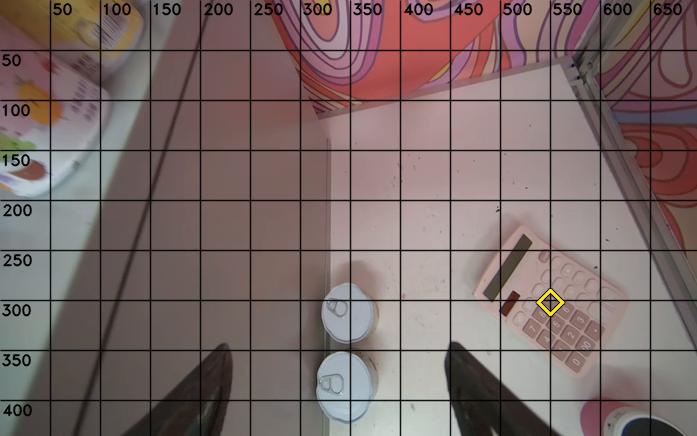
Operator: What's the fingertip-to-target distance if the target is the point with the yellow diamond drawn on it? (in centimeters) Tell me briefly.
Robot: Looks like 35.7 cm.
